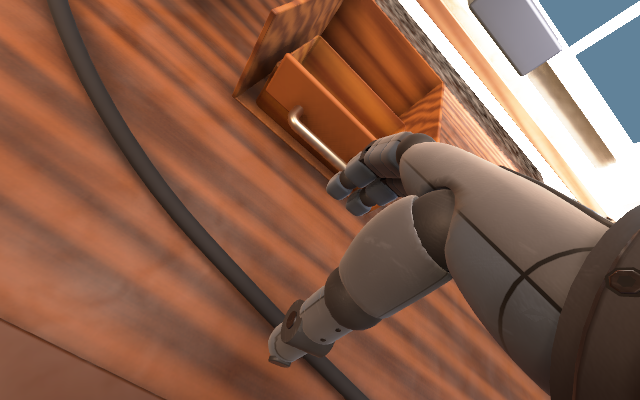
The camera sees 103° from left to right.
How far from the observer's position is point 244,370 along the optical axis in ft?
0.729

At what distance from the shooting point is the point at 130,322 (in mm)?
193

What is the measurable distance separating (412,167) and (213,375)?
0.228m

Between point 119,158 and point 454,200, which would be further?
point 119,158

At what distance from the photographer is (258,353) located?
0.768 feet

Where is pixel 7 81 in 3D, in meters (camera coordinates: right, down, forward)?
(-0.257, -0.097, 0.209)

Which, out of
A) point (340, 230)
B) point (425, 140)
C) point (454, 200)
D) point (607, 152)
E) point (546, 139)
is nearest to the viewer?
point (454, 200)

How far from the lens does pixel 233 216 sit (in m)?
0.274

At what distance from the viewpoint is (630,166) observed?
60.11 inches

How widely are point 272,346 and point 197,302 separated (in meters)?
0.144

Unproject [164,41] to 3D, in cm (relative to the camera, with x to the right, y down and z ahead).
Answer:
(-19.3, -19.6, 31.6)

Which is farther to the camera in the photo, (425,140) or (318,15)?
(318,15)

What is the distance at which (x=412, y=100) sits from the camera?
0.563m

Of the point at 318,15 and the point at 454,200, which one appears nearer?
the point at 454,200

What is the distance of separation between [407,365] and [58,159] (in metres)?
0.425

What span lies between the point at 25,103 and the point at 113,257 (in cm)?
14.8

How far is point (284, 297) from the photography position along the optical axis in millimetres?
270

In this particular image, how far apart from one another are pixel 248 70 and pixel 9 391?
1.064 feet

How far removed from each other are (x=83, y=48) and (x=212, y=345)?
299 mm

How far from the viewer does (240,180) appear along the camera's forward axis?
298mm

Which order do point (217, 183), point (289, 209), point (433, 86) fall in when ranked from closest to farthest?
point (217, 183), point (289, 209), point (433, 86)

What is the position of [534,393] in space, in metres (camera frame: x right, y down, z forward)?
(0.397, 0.358, 0.472)

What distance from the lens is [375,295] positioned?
7.6cm
